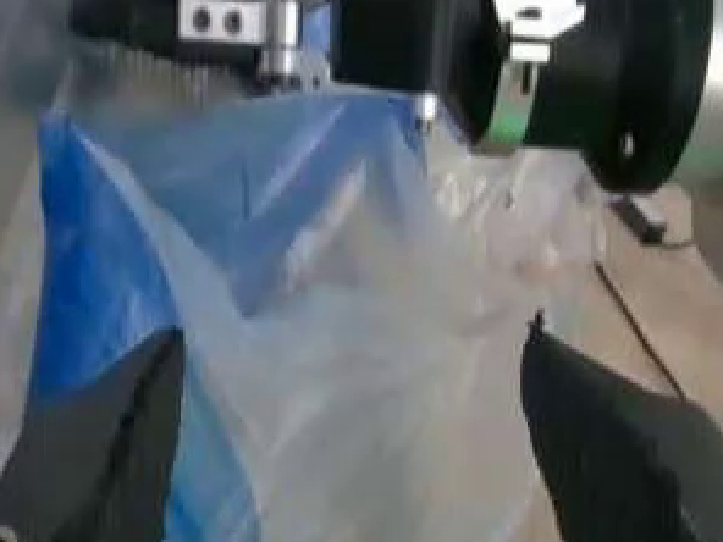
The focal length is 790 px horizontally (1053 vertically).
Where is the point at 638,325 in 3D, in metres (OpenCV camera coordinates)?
(0.400, 0.064, 1.201)

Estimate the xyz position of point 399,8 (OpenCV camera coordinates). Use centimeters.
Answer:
(1.1, -6.0, 25.6)

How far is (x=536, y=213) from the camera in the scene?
112.2 cm

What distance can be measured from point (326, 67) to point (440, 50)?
0.124ft

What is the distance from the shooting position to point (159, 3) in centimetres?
26.5

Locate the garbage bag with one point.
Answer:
(318, 362)

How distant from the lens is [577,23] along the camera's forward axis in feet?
0.886

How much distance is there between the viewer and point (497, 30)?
10.34 inches

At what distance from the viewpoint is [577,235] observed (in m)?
1.222

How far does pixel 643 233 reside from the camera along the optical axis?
1421 millimetres

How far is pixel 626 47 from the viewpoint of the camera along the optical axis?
27.5 cm

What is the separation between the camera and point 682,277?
1400 millimetres
